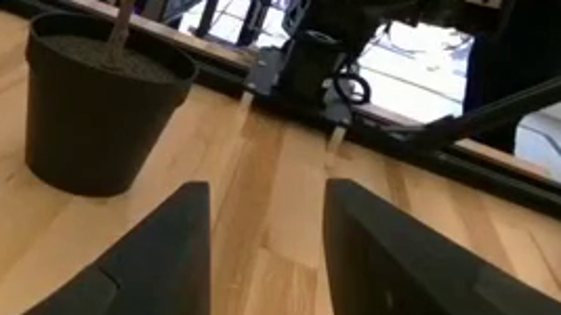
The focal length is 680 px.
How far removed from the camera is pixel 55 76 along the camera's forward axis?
422mm

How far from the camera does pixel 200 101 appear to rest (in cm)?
72.4

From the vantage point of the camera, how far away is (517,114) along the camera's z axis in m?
0.790

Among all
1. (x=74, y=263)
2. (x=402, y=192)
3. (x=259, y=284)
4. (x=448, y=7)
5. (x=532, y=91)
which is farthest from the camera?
(x=532, y=91)

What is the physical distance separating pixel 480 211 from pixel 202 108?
12.00 inches

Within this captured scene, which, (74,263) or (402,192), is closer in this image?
(74,263)

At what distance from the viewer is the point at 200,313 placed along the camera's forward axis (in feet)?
0.293

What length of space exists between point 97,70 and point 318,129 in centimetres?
40.0

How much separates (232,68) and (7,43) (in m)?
0.271

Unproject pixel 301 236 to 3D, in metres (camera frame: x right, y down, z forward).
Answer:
(0.015, 0.060, 0.537)

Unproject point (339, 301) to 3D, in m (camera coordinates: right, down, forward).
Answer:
(0.008, 0.020, 0.101)

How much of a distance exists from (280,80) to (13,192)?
1.273 feet

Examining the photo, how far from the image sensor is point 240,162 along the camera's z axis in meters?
0.618

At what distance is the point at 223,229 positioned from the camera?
49.8cm

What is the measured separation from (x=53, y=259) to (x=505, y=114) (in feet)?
1.853

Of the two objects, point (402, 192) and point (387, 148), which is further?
point (387, 148)

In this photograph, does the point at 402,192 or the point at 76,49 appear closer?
the point at 76,49

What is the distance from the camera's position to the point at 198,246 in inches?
3.36

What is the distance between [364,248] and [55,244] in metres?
0.352

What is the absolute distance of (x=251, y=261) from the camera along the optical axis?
0.477 m

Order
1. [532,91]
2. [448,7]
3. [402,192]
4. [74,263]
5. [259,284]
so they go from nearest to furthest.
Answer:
1. [74,263]
2. [259,284]
3. [448,7]
4. [402,192]
5. [532,91]

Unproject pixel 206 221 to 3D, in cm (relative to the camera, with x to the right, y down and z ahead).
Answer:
(-1.0, 0.9, 9.5)

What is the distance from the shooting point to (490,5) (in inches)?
23.46
